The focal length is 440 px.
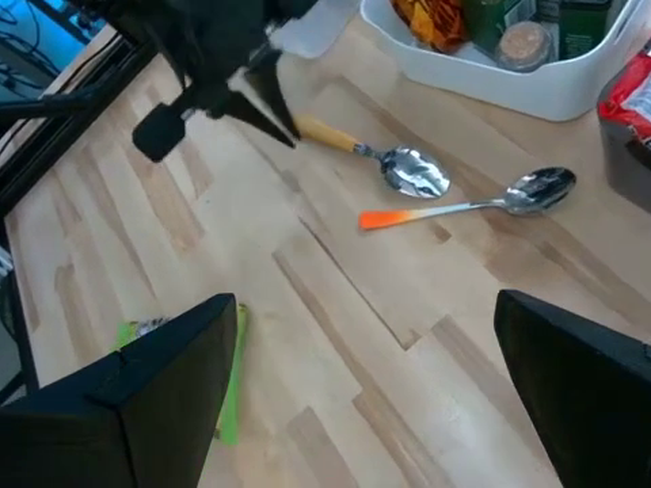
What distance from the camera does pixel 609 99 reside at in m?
0.247

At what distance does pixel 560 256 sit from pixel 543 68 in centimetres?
12.9

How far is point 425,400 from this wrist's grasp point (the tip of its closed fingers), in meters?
0.237

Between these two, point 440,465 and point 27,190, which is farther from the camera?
point 27,190

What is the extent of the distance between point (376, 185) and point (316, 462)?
235mm

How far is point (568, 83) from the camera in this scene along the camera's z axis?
0.955 ft

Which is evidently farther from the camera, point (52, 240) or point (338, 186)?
point (52, 240)

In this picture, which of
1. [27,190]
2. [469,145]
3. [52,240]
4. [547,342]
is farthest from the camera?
[27,190]

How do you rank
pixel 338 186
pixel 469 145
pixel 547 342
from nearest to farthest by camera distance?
pixel 547 342 < pixel 469 145 < pixel 338 186

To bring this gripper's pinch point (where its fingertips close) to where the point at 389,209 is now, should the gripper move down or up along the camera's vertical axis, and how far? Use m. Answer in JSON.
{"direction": "up", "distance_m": 0.048}

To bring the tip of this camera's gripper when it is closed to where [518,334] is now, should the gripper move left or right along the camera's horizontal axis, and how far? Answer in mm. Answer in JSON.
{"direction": "right", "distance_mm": 34}

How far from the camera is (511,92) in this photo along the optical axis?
33.4 centimetres

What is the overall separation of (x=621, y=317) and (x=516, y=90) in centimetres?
17.7

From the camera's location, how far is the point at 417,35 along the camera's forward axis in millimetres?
356

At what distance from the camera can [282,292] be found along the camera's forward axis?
405 millimetres

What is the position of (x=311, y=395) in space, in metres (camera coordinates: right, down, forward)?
(-0.011, 0.123, 0.359)

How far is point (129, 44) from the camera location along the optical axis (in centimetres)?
65.1

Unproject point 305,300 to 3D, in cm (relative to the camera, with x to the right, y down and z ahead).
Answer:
(-1.7, 5.0, 39.2)

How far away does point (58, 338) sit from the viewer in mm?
527

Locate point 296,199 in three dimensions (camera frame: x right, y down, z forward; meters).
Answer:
(-0.028, -0.043, 0.435)

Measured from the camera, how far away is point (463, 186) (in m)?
0.360

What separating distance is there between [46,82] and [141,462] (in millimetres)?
1895

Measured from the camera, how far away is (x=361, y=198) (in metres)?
0.401

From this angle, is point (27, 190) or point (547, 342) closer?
point (547, 342)

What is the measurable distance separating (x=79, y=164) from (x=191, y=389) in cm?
66.6

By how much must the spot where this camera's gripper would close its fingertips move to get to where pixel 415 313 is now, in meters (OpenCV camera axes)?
(0.057, 0.036, 0.234)

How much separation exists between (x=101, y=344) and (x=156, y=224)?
0.146 meters
